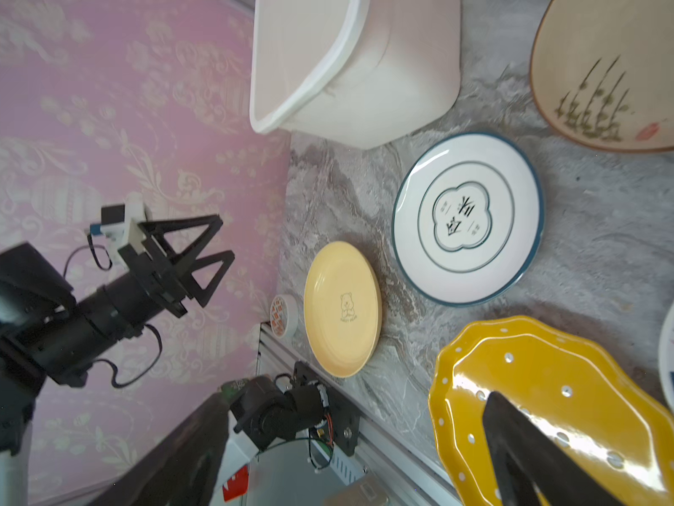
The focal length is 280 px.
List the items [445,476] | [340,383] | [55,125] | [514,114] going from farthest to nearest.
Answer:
1. [55,125]
2. [340,383]
3. [445,476]
4. [514,114]

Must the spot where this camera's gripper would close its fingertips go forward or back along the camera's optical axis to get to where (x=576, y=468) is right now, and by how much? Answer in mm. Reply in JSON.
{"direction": "back", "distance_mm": 32}

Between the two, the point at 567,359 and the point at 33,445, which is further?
the point at 33,445

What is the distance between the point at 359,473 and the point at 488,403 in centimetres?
43.4

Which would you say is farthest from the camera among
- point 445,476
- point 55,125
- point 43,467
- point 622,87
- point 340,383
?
point 43,467

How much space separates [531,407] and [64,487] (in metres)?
0.83

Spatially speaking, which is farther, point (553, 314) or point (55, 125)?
point (55, 125)

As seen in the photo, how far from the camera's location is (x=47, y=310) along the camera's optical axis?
11.26 inches

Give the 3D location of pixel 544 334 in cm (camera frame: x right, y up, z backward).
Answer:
(18.1, -6.6, -23.8)

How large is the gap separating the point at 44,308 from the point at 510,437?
0.39 meters

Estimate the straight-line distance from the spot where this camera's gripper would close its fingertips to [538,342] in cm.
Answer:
23.5

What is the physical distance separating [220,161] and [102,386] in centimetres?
50.0

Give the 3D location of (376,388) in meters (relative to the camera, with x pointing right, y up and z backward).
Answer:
(0.060, -0.187, -0.420)

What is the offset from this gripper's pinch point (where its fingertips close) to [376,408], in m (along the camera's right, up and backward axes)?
(0.053, -0.164, -0.321)

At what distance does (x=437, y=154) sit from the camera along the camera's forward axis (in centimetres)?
33.7

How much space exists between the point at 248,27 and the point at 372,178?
534mm

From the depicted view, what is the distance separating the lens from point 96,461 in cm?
60.9

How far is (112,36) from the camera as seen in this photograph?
549 mm

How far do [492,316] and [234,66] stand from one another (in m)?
0.73

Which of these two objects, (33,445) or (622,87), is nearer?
(622,87)

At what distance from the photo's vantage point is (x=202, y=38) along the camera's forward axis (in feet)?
2.08

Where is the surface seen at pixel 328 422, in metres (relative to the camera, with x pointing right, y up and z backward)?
(-0.012, -0.267, -0.486)

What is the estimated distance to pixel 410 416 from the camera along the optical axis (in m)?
0.37

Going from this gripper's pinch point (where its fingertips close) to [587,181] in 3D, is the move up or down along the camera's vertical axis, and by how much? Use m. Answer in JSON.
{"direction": "up", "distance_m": 0.106}

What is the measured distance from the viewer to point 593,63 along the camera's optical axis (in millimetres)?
223

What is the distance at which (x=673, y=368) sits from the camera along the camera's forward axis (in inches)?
7.06

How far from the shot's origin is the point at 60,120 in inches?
20.55
